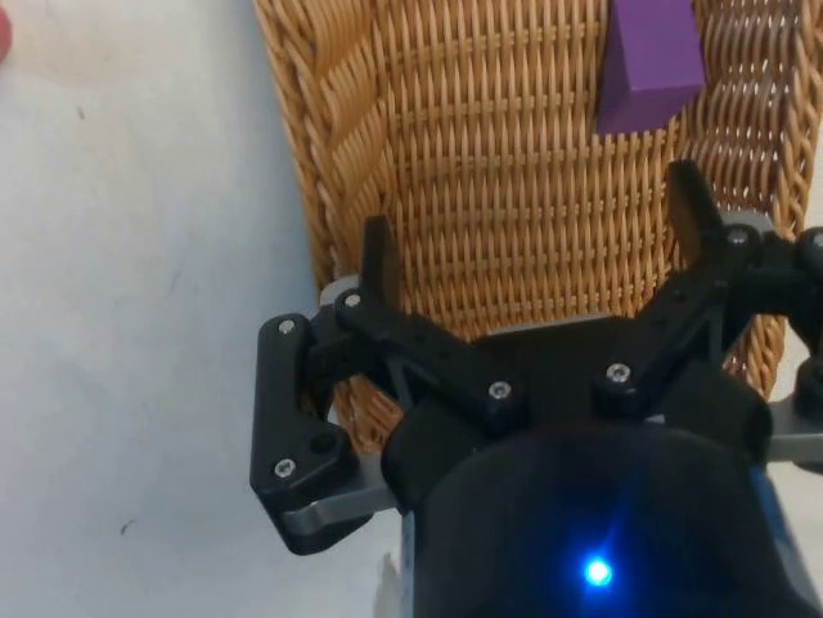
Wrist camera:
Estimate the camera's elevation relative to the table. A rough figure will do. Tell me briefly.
It's 327 mm up.

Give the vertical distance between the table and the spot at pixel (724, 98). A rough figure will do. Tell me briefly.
It's 24 mm up.

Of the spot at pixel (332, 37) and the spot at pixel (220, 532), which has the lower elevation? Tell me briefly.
It's the spot at pixel (220, 532).

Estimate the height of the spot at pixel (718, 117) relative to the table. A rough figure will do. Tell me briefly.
Its height is 23 mm.

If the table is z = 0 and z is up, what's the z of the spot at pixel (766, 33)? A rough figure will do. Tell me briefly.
Its height is 36 mm.

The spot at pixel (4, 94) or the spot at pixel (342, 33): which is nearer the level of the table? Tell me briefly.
The spot at pixel (4, 94) is lower.

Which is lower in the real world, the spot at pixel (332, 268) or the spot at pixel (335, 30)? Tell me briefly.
The spot at pixel (335, 30) is lower.

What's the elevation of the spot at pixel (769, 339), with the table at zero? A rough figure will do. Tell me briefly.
It's 56 mm up.

